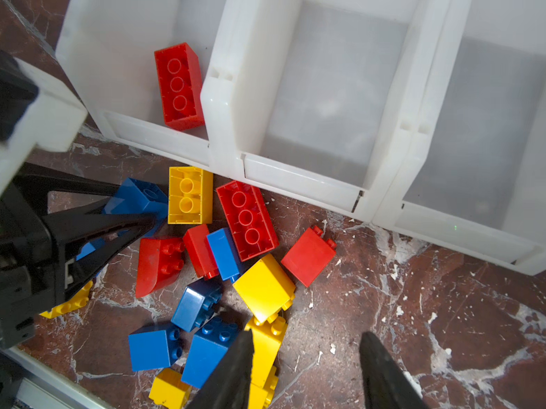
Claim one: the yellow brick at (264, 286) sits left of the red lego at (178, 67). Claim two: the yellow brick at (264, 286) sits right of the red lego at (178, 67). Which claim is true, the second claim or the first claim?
The second claim
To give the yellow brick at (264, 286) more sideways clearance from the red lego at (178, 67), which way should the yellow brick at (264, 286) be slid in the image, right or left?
Right
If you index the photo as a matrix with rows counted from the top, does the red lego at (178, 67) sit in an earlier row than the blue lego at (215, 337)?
Yes
